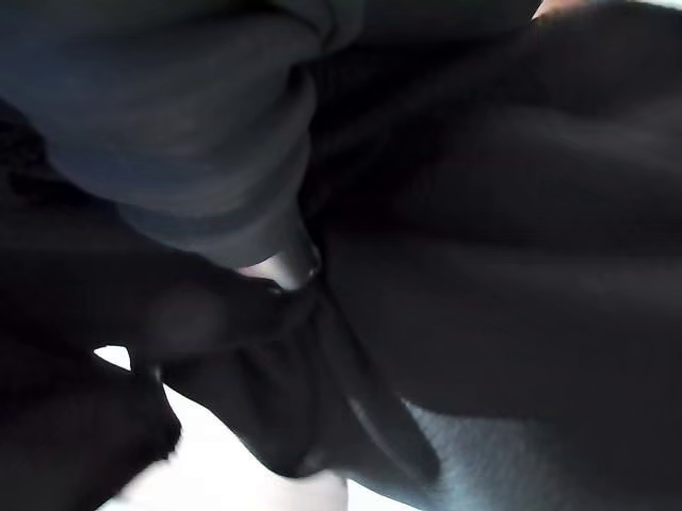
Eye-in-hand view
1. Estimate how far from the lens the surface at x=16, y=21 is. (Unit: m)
0.065 m
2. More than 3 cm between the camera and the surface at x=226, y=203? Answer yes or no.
yes
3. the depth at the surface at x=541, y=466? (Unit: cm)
9.4 cm
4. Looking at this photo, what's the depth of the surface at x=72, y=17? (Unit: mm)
64 mm
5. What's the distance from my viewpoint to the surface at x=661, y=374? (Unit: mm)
82 mm
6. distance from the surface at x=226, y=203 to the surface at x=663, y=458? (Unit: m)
0.121 m
